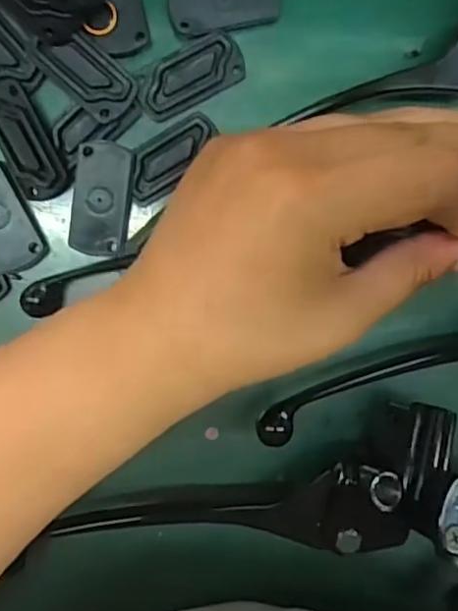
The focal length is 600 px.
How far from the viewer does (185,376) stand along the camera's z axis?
0.192 meters

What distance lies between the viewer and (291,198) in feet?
0.526

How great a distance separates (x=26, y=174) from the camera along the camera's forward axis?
25.3 centimetres

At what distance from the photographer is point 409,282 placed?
19.7 centimetres

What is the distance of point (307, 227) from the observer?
6.38 inches

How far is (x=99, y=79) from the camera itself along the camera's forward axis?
0.243 meters

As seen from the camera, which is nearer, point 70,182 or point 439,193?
point 439,193

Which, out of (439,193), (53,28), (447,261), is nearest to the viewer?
(439,193)

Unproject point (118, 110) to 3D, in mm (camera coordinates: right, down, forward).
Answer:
(-47, -83, 250)

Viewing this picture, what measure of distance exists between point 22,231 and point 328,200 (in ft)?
0.493

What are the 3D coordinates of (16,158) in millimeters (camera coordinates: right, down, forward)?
(-90, -62, 251)

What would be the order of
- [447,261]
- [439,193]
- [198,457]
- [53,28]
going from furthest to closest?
[198,457]
[53,28]
[447,261]
[439,193]

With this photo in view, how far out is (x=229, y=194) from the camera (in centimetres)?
17.4

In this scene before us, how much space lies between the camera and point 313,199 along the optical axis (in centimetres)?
16.1

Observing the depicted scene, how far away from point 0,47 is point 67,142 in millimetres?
48

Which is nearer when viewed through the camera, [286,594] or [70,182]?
[70,182]

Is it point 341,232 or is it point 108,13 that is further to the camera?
point 108,13

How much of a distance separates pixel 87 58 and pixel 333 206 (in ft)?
0.462

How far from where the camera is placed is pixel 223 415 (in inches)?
11.16

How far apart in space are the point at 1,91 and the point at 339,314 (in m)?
0.169

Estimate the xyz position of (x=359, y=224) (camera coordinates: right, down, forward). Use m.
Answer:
(0.036, -0.022, 0.165)

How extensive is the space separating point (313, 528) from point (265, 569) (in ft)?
0.180

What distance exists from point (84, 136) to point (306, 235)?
0.434 feet
